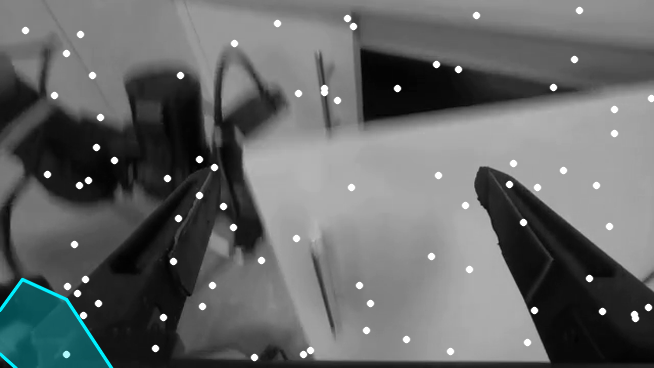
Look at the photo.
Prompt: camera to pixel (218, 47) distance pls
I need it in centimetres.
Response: 65

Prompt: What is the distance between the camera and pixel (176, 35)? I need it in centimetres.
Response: 68

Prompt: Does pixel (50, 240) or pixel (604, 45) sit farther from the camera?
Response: pixel (50, 240)

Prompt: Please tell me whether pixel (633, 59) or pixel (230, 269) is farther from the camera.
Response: pixel (230, 269)

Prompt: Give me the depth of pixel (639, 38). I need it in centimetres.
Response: 26

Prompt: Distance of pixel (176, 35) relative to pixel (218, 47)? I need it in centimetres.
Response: 11

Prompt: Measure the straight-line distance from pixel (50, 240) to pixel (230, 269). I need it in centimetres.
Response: 49

